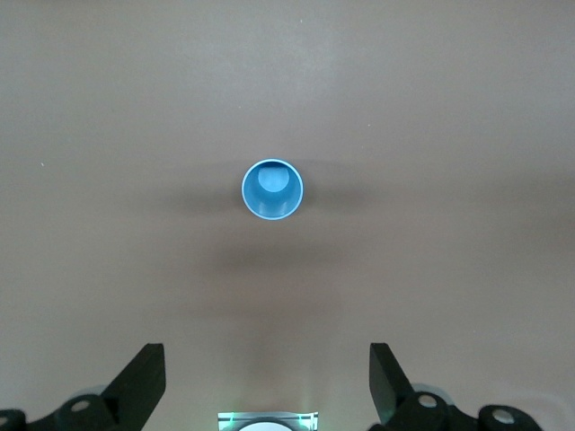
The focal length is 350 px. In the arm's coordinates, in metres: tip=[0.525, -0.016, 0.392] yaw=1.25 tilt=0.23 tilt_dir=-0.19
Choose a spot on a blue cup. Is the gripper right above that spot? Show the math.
Blue cup: pixel (272, 184)
Where the gripper would land: (275, 180)
Error right in the picture: about -0.004 m
Error up in the picture: about -0.006 m
Picture right, in the arm's axes = (cos(yaw), sin(yaw)) = (cos(1.25), sin(1.25)) = (0.315, 0.949)
Picture up, in the arm's axes = (-sin(yaw), cos(yaw)) = (-0.949, 0.315)
Move = error right * picture right + error up * picture up = -0.004 * (0.315, 0.949) + (-0.006) * (-0.949, 0.315) = (0.004, -0.006) m
Goal = tip + move = (0.525, -0.016) + (0.004, -0.006) = (0.529, -0.022) m
Length of the move = sqrt(0.004^2 + (-0.006)^2) = 0.007 m
Lined up (within 0.02 m)? 0.007 < 0.02, so yes
